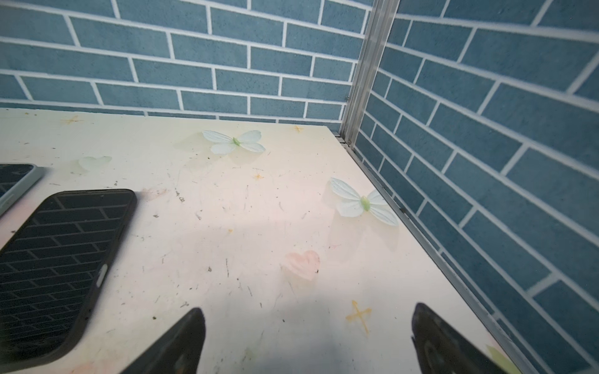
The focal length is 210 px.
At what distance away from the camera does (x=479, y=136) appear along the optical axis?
0.261 m

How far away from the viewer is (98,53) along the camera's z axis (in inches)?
12.86

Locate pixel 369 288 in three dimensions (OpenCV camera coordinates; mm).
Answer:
(65, 87, 212)

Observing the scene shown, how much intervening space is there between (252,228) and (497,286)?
0.994ft

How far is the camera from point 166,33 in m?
0.333

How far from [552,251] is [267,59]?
46.4cm

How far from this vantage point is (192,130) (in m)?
0.385

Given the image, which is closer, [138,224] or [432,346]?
[432,346]

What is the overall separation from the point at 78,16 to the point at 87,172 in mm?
219

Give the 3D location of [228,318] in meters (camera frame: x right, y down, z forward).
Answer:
(-0.061, 0.092, 0.169)

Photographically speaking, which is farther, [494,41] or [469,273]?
[469,273]

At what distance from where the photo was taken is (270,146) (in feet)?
1.287

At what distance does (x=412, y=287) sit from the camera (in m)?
0.222

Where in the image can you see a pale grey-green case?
[30, 181]

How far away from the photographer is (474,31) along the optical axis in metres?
0.257

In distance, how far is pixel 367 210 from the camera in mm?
302

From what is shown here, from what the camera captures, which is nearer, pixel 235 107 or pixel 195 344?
pixel 195 344

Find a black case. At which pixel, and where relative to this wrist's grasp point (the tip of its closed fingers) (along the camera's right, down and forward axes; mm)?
[107,259], offset (-167, 0, 85)

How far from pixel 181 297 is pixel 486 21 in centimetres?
41.8
